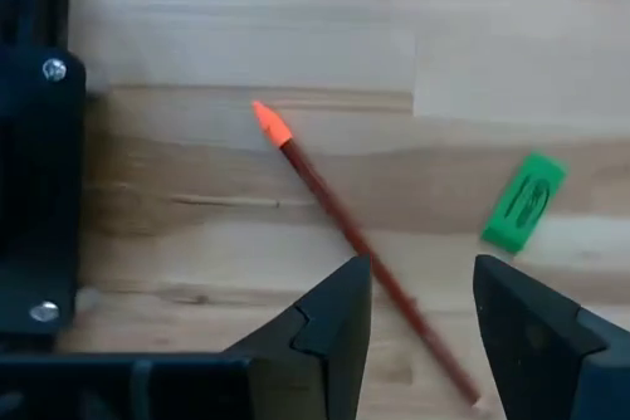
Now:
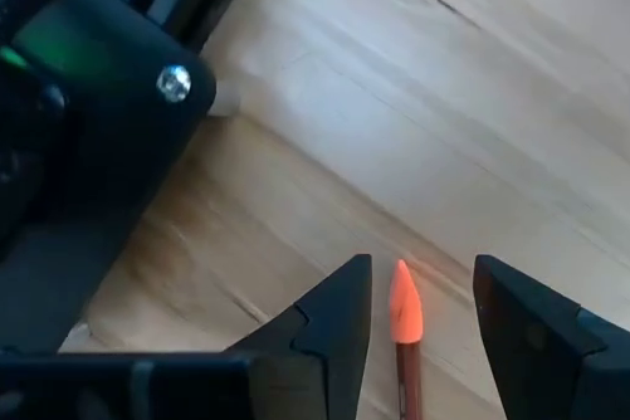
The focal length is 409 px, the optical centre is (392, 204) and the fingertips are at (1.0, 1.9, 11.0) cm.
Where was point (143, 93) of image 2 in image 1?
[37, 87]
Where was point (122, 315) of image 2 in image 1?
[114, 263]
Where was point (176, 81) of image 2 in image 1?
[55, 67]
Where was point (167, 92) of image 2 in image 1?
[52, 76]
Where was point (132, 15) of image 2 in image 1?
[6, 47]
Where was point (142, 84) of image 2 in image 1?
[33, 80]
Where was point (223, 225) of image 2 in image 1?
[148, 162]
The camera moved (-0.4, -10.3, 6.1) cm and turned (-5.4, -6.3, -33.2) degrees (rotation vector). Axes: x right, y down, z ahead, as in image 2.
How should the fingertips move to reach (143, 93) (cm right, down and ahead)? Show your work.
Match in image 1: (37, 87)
Lens distortion: small
Without the rotation = (37, 87) rotated by (5.4, 6.3, 33.2) degrees = (217, -106)
Shift in y = -106 − 93 = -199 px
Pixels from centre = -106 − 204 = -310 px
Depth = (focal length × move down − pixels from centre × move ahead) ÷ shift = (409 × (-10.3) − (-310) × 6.1) ÷ (-199) = (-4212.7 − (-1891)) ÷ (-199) = -2321.7 ÷ (-199) = 11.7 cm
Right of the camera = (x − centre x) × depth ÷ focal length = (143 − 392) × 11.7 ÷ 409 = -7.1 cm
Down from the camera = (y − centre y) × depth ÷ focal length = (93 − 204) × 11.7 ÷ 409 = -3.2 cm
Offset = (right, down, depth) − fingertips = (-7.1, -3.2, 11.7) − (1.0, 1.9, 11.0) = (-8.1, -5.1, 0.7) cm
Is that point where the fingertips would close? no
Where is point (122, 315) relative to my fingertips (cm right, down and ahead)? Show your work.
Match in image 1: (114, 263)
Lens distortion: small
Without the rotation = (114, 263) rotated by (5.4, 6.3, 33.2) degrees = (194, 84)
Shift in y = 84 − 315 = -231 px
Pixels from centre = 84 − 204 = -120 px
Depth = (focal length × move down − pixels from centre × move ahead) ÷ shift = (409 × (-10.3) − (-120) × 6.1) ÷ (-231) = (-4212.7 − (-732)) ÷ (-231) = -3480.7 ÷ (-231) = 15.1 cm
Right of the camera = (x − centre x) × depth ÷ focal length = (122 − 392) × 15.1 ÷ 409 = -10.0 cm
Down from the camera = (y − centre y) × depth ÷ focal length = (315 − 204) × 15.1 ÷ 409 = 4.1 cm
Offset = (right, down, depth) − fingertips = (-10.0, 4.1, 15.1) − (1.0, 1.9, 11.0) = (-11.0, 2.2, 4.1) cm
Is that point where the fingertips would close? no
